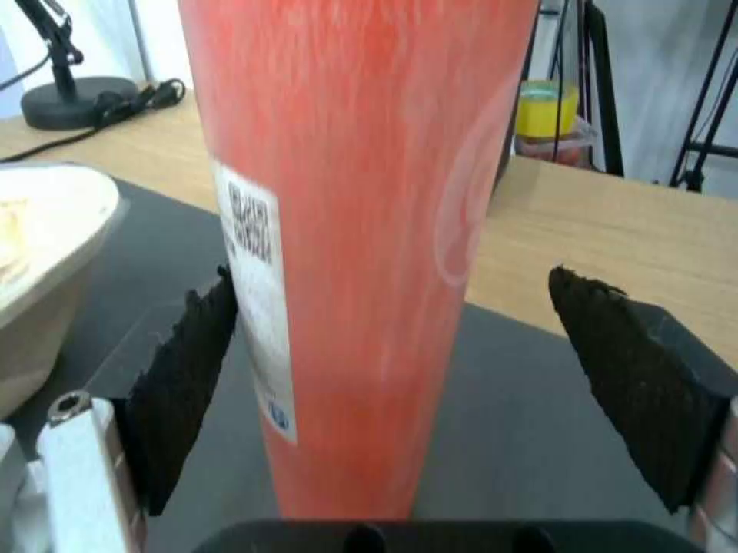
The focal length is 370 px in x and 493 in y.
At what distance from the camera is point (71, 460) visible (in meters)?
0.061

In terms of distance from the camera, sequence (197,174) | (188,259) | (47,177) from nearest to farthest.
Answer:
(47,177) → (188,259) → (197,174)

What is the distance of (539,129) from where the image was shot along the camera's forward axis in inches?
25.00

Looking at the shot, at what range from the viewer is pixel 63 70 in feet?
1.767

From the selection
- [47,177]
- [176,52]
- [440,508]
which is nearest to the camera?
[440,508]

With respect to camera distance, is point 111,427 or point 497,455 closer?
point 111,427

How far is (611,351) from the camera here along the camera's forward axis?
9.6 centimetres

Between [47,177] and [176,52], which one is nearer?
[47,177]

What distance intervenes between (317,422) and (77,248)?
0.147 metres

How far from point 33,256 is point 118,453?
0.671 feet

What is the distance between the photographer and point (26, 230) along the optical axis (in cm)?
21.6

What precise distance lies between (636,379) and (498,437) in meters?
0.103

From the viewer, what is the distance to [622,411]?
93 mm

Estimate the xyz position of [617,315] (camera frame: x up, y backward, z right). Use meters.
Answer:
(-0.007, -0.093, 0.063)

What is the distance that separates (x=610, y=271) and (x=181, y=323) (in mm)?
299

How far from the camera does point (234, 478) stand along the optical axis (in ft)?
0.557

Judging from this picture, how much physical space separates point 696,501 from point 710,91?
8.906 ft

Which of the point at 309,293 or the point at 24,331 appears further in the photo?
the point at 24,331

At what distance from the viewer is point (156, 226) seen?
0.325 metres

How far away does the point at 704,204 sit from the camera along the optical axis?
14.05 inches

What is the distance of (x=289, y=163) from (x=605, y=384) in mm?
92

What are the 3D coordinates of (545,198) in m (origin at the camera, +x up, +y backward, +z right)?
(0.057, -0.363, 0.174)

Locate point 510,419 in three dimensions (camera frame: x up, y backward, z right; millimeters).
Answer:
(-55, -190, 72)
